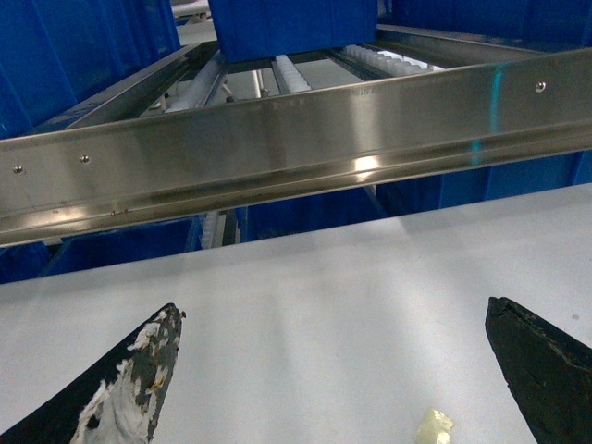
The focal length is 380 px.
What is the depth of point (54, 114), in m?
0.373
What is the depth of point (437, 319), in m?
0.344
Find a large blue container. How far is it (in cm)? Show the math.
Location: (253, 28)
Edges: (216, 30), (375, 30)
Size in pixels = 375 - 216 = 159 px
Actual size ~ 32.2 cm
Depth = focal length * actual size / size in pixels = 380 * 32.2 / 159 = 77.0 cm
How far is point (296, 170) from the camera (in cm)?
35.9
